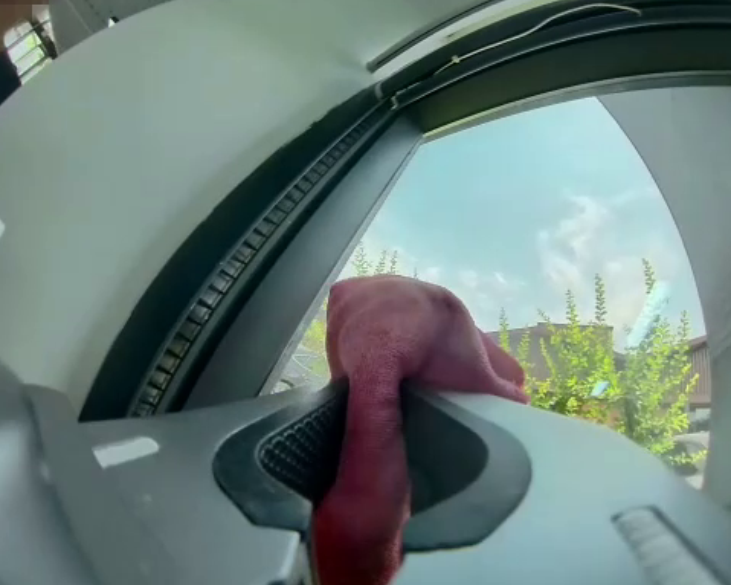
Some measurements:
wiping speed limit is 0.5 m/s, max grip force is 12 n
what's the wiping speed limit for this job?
0.5 m/s
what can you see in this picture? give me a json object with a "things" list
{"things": ["cloth", "gripper", "window", "bushes", "sky", "wall"]}
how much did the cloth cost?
can't tell the price of the cloth from a photo.
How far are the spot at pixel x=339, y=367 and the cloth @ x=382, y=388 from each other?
2.5 cm
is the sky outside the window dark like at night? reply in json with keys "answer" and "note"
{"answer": "no", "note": "it's daytime, the sky is light blue with some clouds"}
